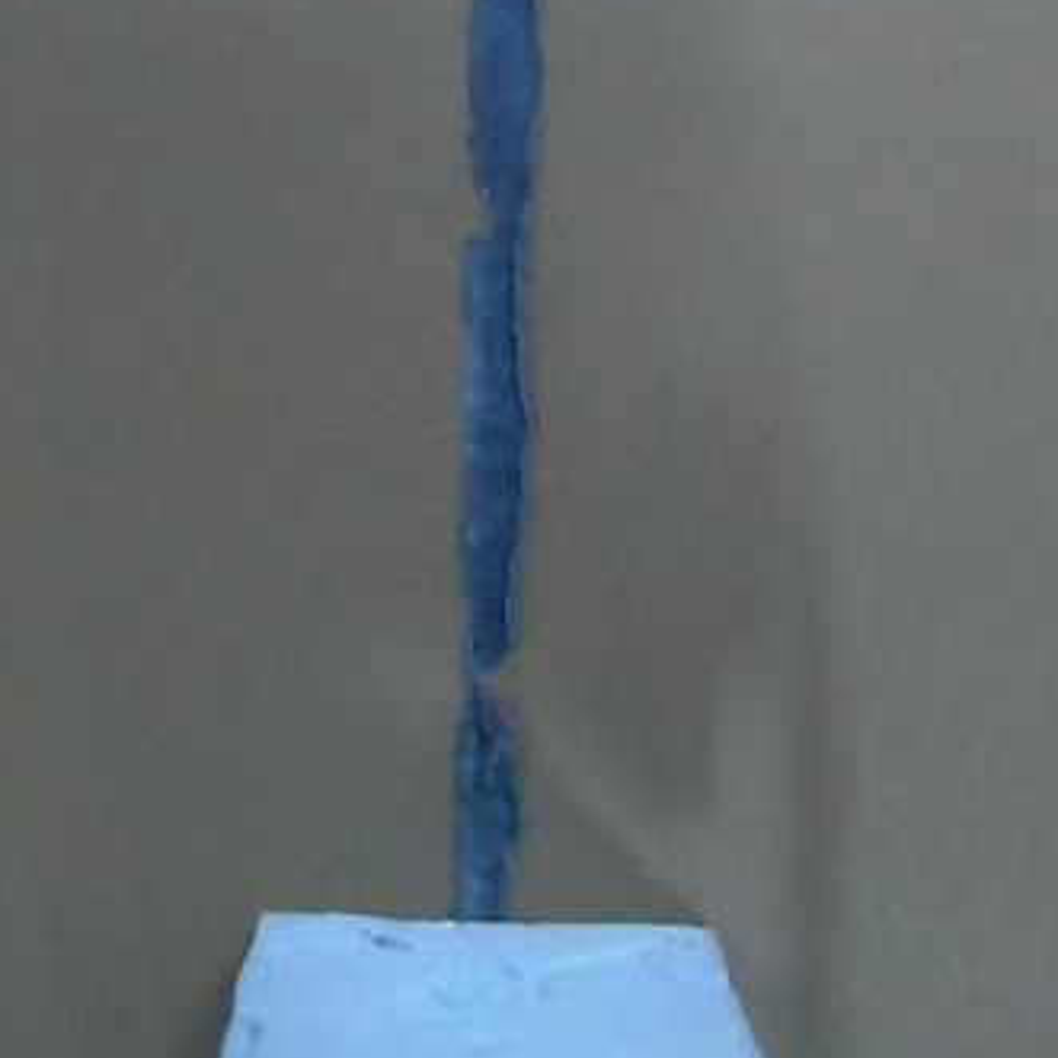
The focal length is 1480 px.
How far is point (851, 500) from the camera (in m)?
0.20
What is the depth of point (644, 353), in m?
0.20
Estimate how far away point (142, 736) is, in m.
0.20
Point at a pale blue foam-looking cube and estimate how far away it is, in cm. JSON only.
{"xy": [350, 1002], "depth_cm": 16.9}
